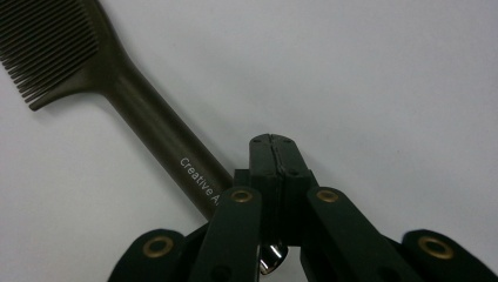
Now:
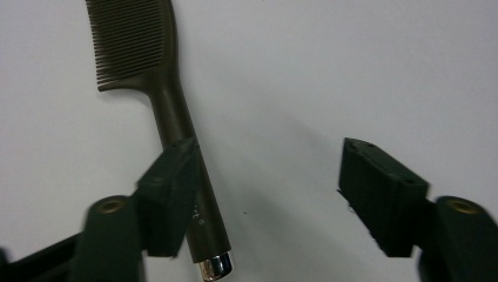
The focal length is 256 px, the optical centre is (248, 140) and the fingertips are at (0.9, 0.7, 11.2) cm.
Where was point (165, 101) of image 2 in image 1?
[126, 90]
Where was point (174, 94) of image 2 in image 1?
[133, 78]
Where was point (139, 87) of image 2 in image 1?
[84, 88]
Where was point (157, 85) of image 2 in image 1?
[108, 74]
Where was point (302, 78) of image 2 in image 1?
[298, 66]
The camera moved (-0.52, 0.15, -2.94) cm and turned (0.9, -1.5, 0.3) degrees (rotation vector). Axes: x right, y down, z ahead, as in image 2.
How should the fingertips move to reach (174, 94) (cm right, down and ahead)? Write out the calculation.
Match in image 1: (133, 78)
Lens distortion: small
Corrected for the turn = (133, 78) rotated by (-0.9, 1.5, -0.3) degrees = (141, 83)
Parallax in x = 141 - 174 = -33 px
Pixels from centre = 141 - 248 = -107 px
Depth = (focal length · move right - pixels from centre · move ahead) / parallax = (256 · (-0.52) - (-107) · (-2.94)) / (-33) = (-133.12 - 314.58) / (-33) = -447.7 / (-33) = 13.6 cm
Right of the camera = (x - centre x) · depth / focal length = (174 - 248) · 13.6 / 256 = -3.9 cm
Down from the camera = (y - centre y) · depth / focal length = (94 - 140) · 13.6 / 256 = -2.4 cm
From the fingertips = (right, down, depth) - fingertips = (-3.9, -2.4, 13.6) - (0.9, 0.7, 11.2) = (-4.8, -3.1, 2.4) cm
If I closed now, would that point be between the fingertips? no
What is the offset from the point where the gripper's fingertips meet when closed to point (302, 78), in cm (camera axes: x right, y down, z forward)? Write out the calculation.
Match in image 1: (298, 66)
Lens distortion: small
Corrected for the turn = (298, 66) rotated by (-0.9, 1.5, -0.3) degrees = (304, 70)
Parallax in y = 70 - 78 = -8 px, too small to triangulate
Estimated depth ≈ 17.0 cm
Right of the camera = (x - centre x) · depth / focal length = (302 - 248) · 17.0 / 256 = 3.6 cm
Down from the camera = (y - centre y) · depth / focal length = (78 - 140) · 17.0 / 256 = -4.1 cm
From the fingertips = (right, down, depth) - fingertips = (3.6, -4.1, 17.0) - (0.9, 0.7, 11.2) = (2.7, -4.8, 5.8) cm
If I closed now, would that point be between the fingertips? no
